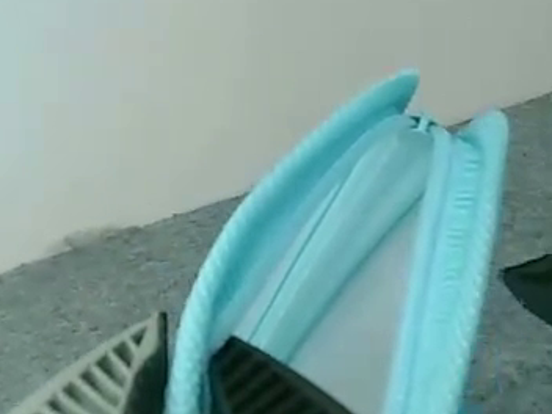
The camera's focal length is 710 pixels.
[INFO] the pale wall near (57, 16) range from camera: 45.7 cm
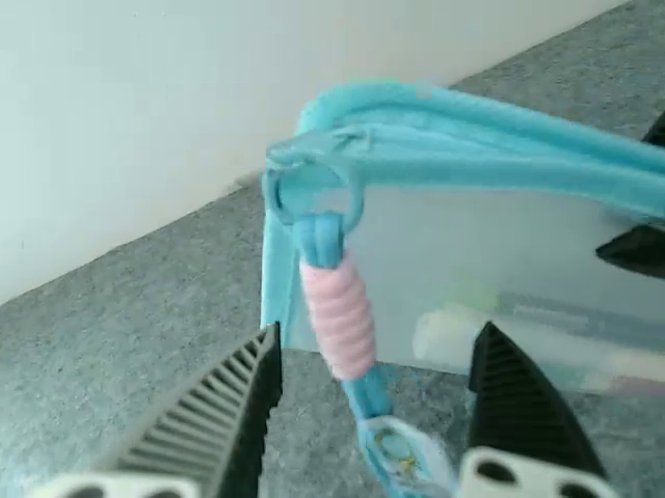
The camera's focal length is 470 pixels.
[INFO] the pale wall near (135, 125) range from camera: 41.8 cm
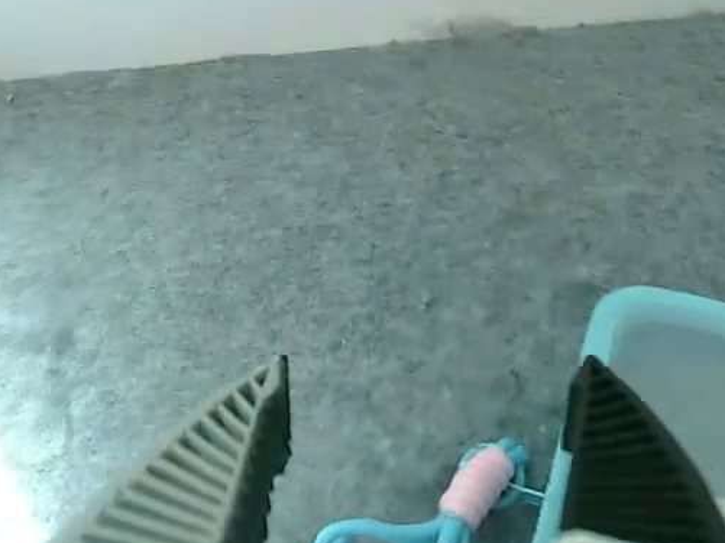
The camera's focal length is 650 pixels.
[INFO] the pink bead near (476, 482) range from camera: 21.7 cm
